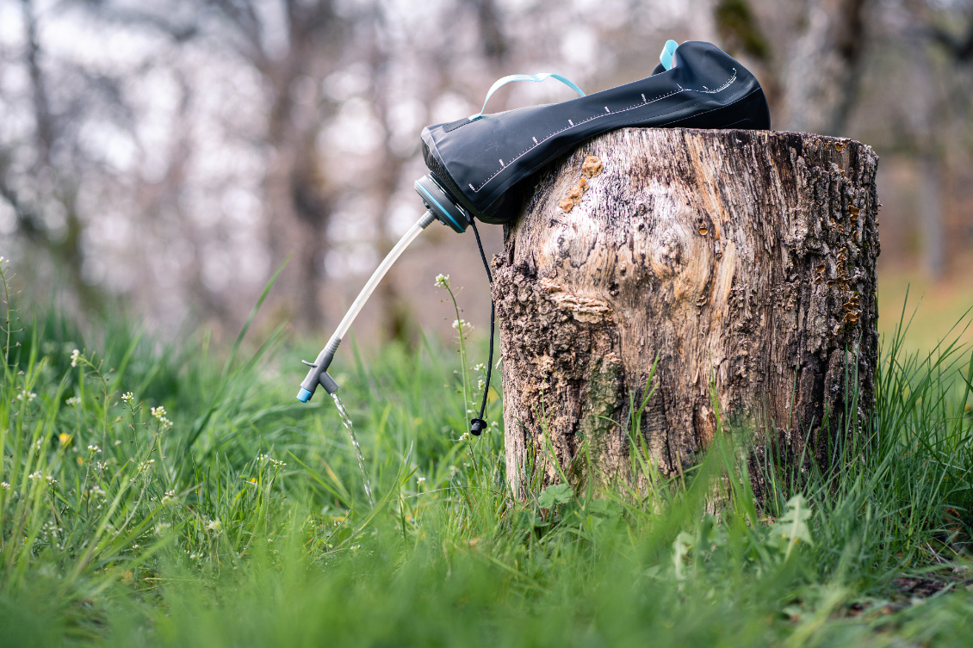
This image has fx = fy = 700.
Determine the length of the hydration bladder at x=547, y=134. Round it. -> From one end to the other, the hydration bladder at x=547, y=134 is roughly 0.45m.
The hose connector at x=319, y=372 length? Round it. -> The maximum extent of the hose connector at x=319, y=372 is roughly 0.07m.
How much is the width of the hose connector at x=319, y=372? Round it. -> A grasp on the hose connector at x=319, y=372 requires a jaw opening of about 0.04m.
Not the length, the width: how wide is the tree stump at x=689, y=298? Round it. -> The width of the tree stump at x=689, y=298 is 0.33m.
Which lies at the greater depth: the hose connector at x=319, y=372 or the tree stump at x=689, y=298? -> Comparing the hose connector at x=319, y=372 with the tree stump at x=689, y=298, the object at greater depth is the hose connector.
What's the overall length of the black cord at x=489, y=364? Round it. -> The maximum extent of the black cord at x=489, y=364 is roughly 0.20m.
